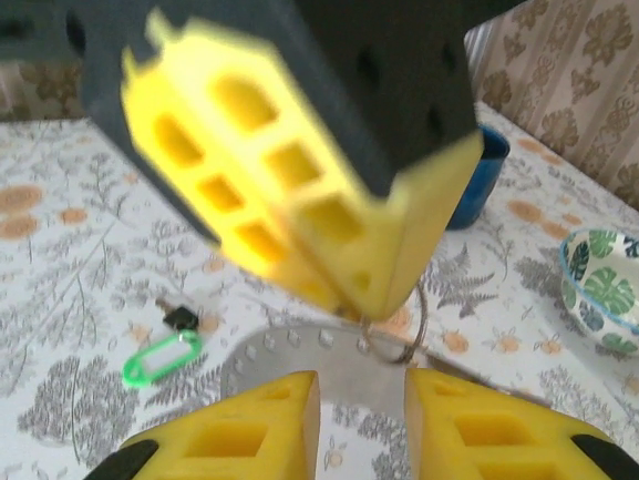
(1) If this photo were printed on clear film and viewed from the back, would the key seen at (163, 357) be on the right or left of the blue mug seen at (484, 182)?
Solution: right
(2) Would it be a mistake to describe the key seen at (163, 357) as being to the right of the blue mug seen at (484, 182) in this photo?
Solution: yes
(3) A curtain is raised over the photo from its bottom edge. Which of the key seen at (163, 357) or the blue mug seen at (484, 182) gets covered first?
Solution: the key
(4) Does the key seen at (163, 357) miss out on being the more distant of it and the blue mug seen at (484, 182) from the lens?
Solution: yes
